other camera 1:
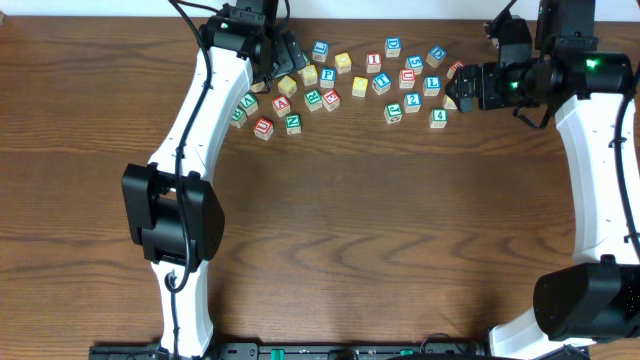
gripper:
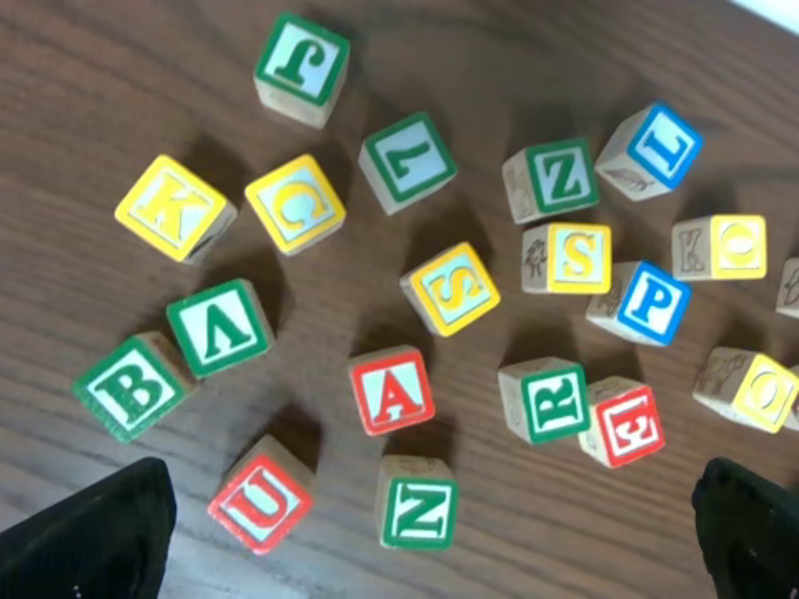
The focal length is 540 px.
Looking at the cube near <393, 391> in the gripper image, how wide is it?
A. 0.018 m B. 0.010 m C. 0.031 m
C
